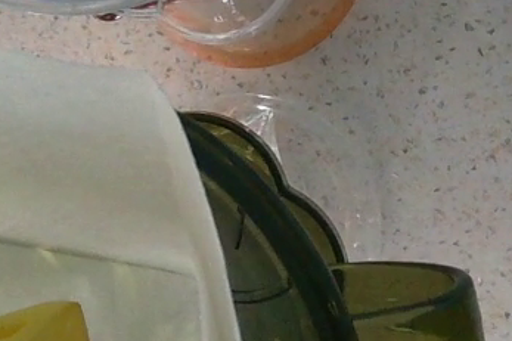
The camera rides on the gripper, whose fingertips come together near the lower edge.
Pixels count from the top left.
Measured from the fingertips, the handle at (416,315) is 0.02 m away.
